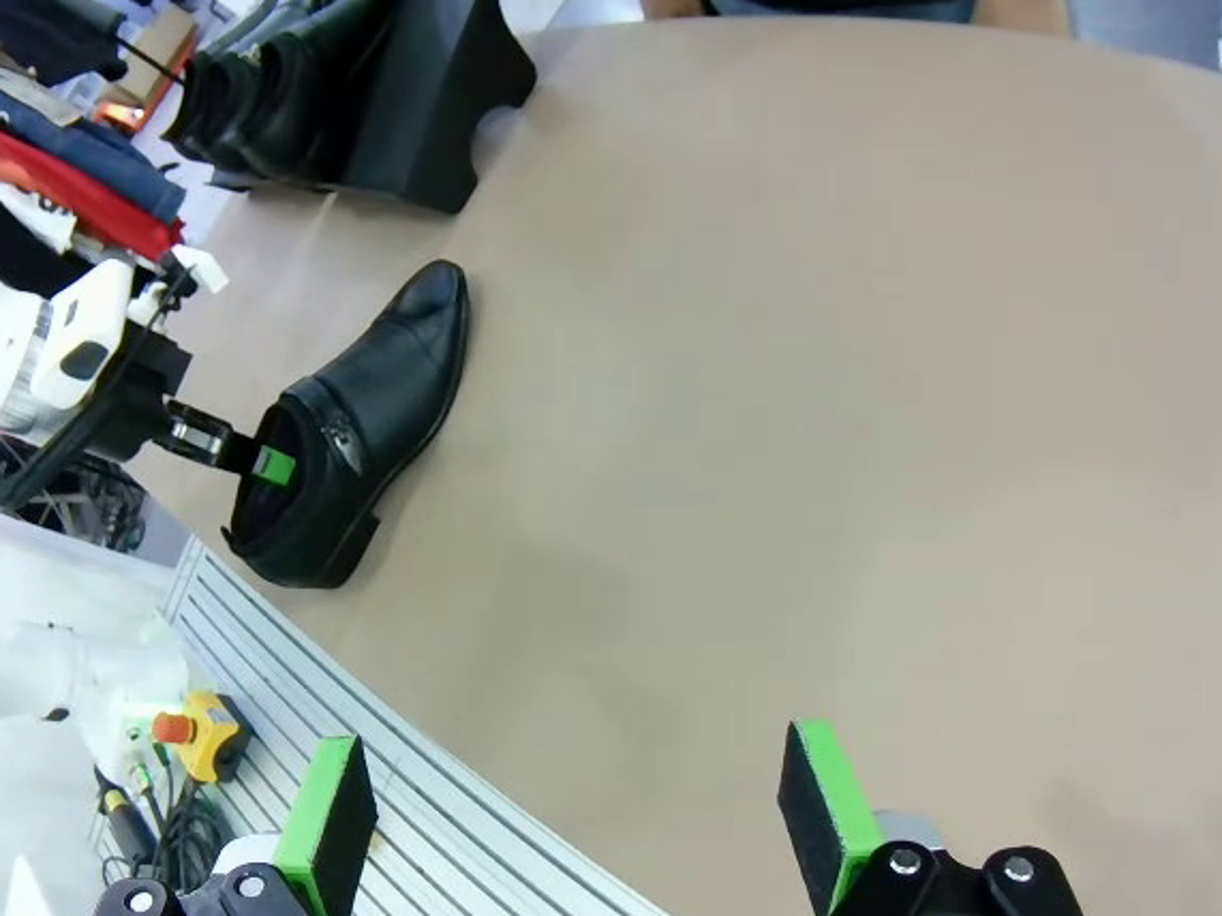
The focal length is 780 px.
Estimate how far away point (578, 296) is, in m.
0.534
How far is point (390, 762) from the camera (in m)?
0.700
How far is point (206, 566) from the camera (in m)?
0.969
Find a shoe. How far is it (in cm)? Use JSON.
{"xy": [356, 420], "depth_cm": 53.2}
